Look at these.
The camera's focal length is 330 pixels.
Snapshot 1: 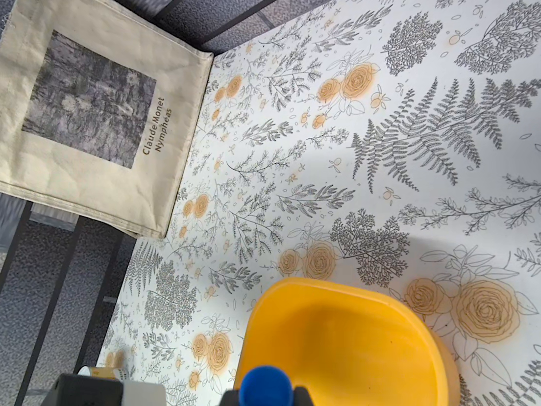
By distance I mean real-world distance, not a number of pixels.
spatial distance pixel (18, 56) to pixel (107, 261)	0.384 m.
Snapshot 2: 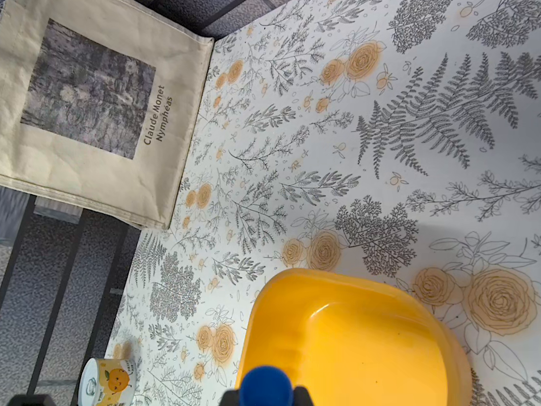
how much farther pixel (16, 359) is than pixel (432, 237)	0.328 m.
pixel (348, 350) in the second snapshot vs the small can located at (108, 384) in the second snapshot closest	Pixel (348, 350) in the second snapshot.
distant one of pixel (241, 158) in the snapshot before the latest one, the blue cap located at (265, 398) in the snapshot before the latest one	Pixel (241, 158) in the snapshot before the latest one.
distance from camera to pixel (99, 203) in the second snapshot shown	0.548 m.
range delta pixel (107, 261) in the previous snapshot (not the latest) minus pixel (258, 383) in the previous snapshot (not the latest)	0.616 m.
